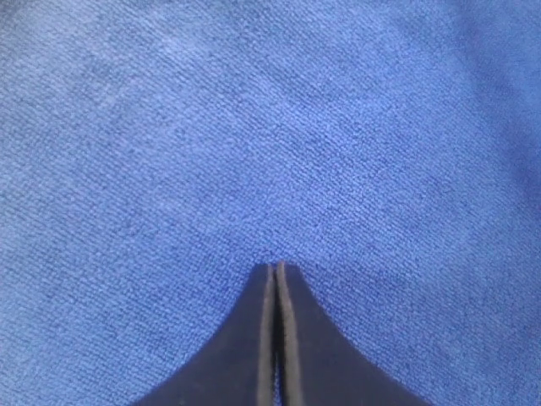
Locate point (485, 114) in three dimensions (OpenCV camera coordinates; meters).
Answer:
(0.069, -0.022, 0.133)

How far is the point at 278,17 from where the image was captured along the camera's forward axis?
0.118m

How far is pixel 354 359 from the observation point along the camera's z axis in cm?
7.2

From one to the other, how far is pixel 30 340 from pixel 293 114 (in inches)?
3.49

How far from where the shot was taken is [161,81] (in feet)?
0.361

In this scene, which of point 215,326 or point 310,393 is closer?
point 310,393

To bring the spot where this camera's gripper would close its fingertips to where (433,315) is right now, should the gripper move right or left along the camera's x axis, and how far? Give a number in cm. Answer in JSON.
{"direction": "right", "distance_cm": 4.8}

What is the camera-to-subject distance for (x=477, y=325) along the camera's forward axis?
0.131m

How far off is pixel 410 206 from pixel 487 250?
30 mm

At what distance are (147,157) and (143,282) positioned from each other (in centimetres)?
3.2

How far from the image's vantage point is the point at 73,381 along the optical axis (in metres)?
0.105

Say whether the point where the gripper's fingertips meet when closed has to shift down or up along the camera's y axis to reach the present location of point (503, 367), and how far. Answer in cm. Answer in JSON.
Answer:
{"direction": "down", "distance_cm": 2.6}

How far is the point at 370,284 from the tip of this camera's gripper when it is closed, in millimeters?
29

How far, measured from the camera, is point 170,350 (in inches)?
4.32

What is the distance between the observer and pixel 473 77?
13.2 centimetres

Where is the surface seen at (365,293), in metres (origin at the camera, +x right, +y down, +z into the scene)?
(0.028, 0.032, 0.122)

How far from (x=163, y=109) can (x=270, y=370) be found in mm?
70

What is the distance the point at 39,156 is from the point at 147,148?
0.025m

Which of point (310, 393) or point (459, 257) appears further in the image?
point (459, 257)

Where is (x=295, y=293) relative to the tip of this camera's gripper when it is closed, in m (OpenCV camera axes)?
(0.004, -0.007, -0.023)

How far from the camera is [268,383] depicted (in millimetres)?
66

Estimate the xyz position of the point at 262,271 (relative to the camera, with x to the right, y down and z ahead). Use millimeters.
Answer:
(-2, 23, 108)

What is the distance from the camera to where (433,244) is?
0.128 m

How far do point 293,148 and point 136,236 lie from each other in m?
0.049
